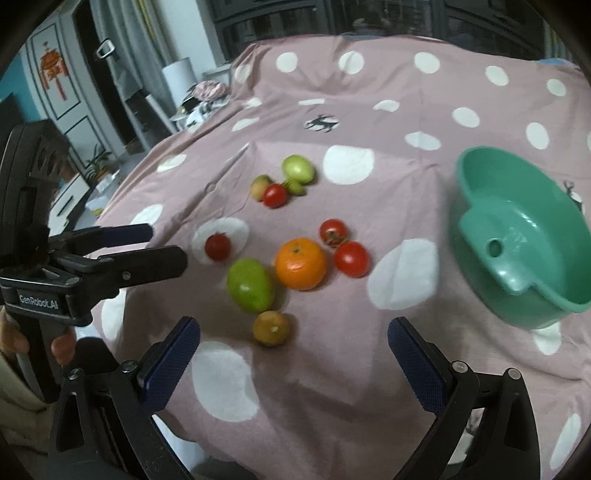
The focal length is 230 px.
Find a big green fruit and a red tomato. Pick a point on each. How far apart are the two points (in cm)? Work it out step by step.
Big green fruit: pixel (249, 282), depth ≈ 17.1 cm
Red tomato: pixel (351, 257), depth ≈ 18.2 cm
Gap in the image plane ≈ 8.3 cm
Depth gap = 18.2 - 17.1 = 1.1 cm
Straight-line distance = √(gap in the image plane² + depth gap²) = √(8.3² + 1.1²) = 8.4 cm
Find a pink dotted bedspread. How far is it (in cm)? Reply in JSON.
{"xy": [384, 115], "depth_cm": 40.0}
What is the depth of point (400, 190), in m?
0.230
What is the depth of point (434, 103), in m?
0.375
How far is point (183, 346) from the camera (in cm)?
8.4
